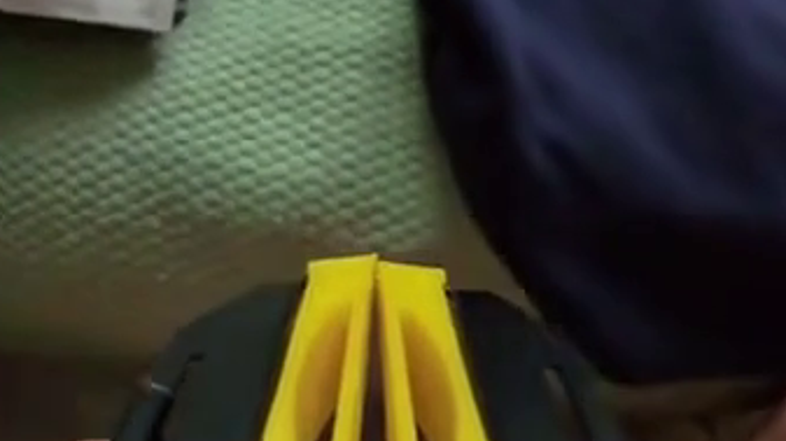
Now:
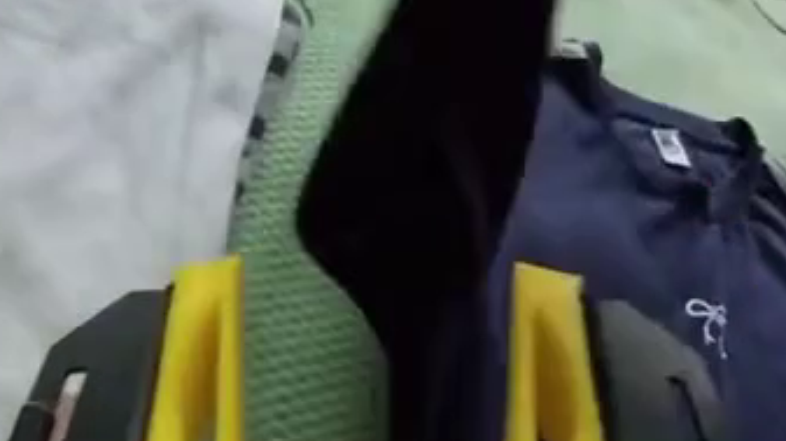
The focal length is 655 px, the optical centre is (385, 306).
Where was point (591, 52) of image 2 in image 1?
out of view
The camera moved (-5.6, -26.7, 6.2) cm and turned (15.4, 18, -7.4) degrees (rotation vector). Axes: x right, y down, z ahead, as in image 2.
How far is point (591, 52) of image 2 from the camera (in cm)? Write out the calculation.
Match in image 1: out of view, so can't triangulate
Estimated depth ≈ 43.2 cm
